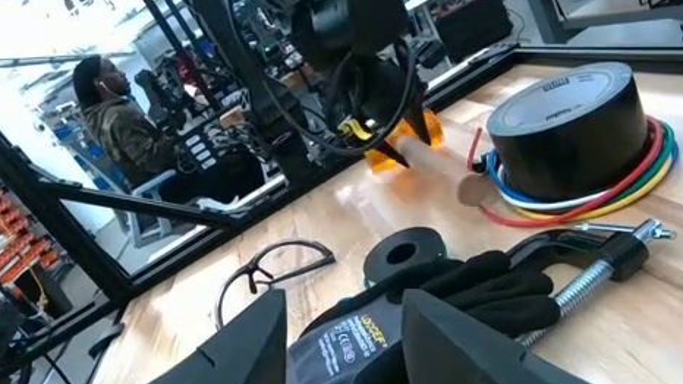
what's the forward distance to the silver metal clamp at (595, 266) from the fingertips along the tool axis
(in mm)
166 millimeters

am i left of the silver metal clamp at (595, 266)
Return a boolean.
true

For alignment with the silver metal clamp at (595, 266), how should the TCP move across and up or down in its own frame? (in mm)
right: 170 millimeters and down: 65 millimeters

